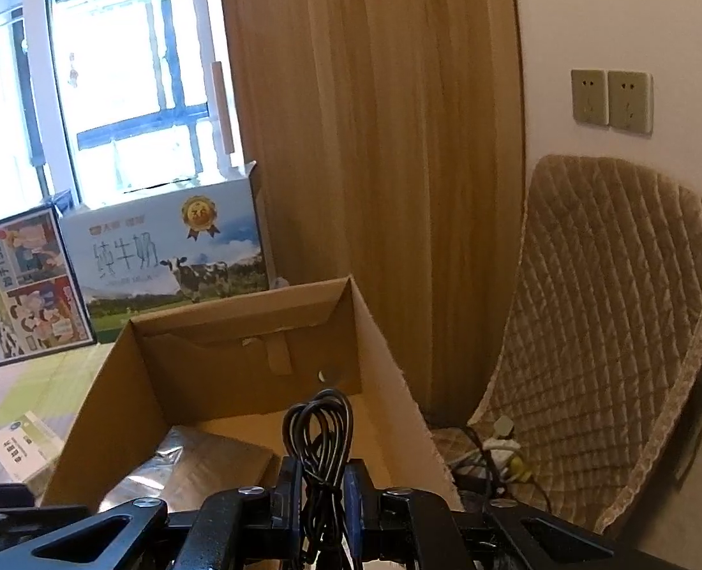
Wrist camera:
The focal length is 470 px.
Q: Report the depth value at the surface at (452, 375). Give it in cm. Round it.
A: approx. 98cm
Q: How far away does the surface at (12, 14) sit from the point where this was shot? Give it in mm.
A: approx. 2004mm
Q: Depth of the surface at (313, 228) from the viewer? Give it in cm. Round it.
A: approx. 79cm
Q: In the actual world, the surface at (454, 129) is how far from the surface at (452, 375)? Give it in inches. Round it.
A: approx. 20in
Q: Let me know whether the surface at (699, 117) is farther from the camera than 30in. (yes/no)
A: no
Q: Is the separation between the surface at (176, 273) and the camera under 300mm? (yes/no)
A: no
